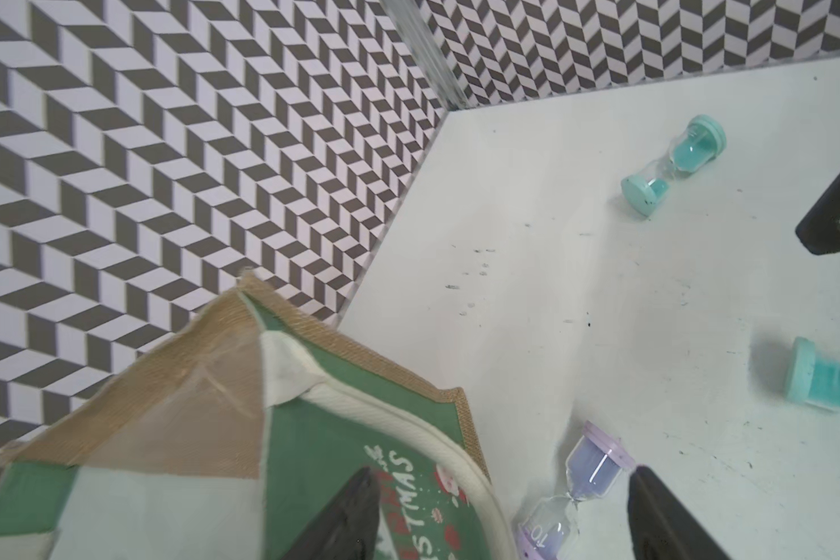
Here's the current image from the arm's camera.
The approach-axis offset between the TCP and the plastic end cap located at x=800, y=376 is 13.0 cm.
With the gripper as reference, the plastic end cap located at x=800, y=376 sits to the right.
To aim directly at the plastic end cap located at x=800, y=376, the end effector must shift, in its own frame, down.
